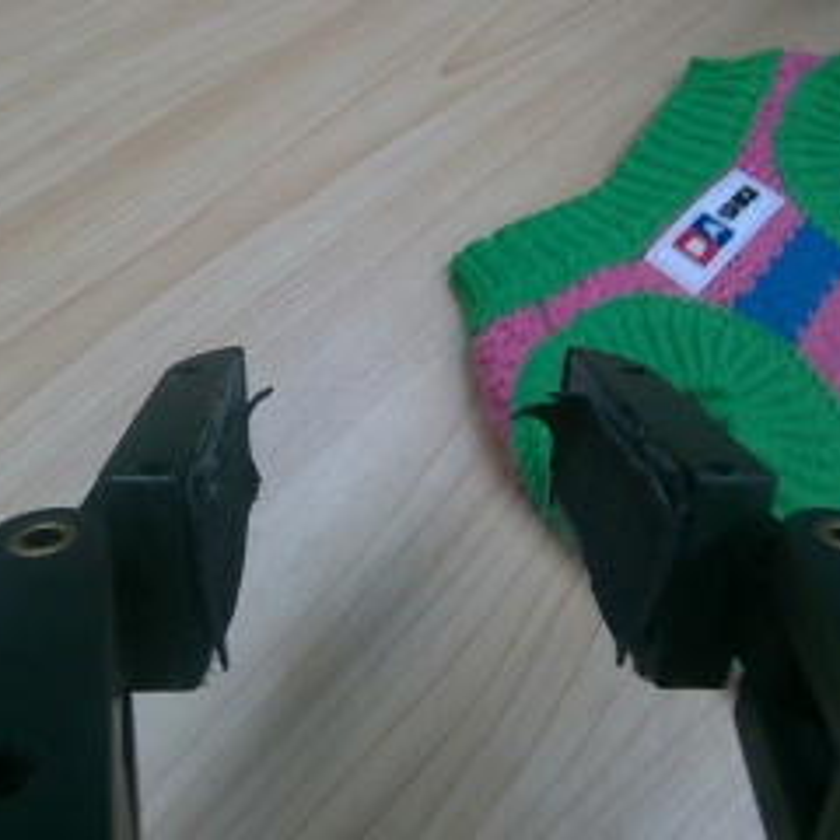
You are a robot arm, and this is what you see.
Is the breadth of the white label smaller than 1 in? (yes/no) yes
How much distance separates the camera from the white label? A rough figure will do. Reply in plain English. Somewhere near 7 in.
